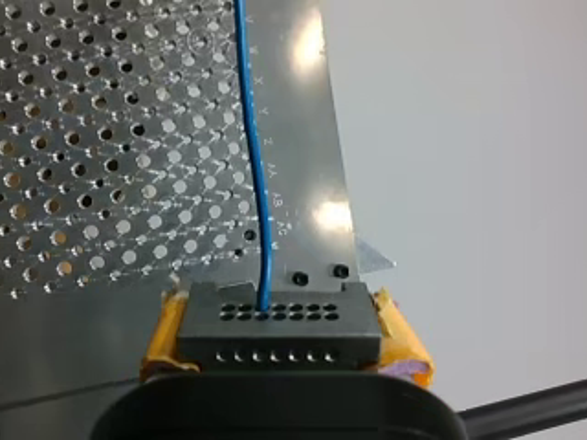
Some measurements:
i need the depth for the spot at pixel (397, 118)
(in mm) Roughly is fine. Just the number.
418
Depth estimate for the spot at pixel (13, 244), please. (in mm) Roughly is fine. Just the number.
335
Please give distance of the spot at pixel (13, 244) from the spot at pixel (556, 24). (in mm) Roughly is fine. Just the number.
430
What's the depth to the spot at pixel (340, 116)? (in mm) Roughly is fine. Just the number.
408
